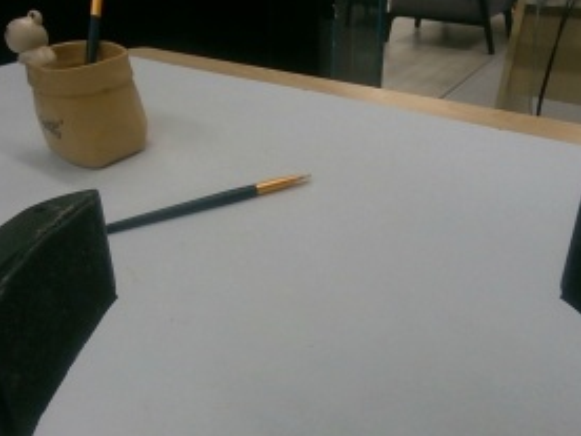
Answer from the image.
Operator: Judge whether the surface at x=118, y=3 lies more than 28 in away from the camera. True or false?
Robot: True
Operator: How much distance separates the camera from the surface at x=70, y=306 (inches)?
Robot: 2.9 in
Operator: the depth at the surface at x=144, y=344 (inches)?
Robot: 8.3 in
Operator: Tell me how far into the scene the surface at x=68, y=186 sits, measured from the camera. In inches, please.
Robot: 13.2 in
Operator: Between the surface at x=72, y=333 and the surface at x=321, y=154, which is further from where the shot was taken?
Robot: The surface at x=321, y=154
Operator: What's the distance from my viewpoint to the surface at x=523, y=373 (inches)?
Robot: 7.3 in
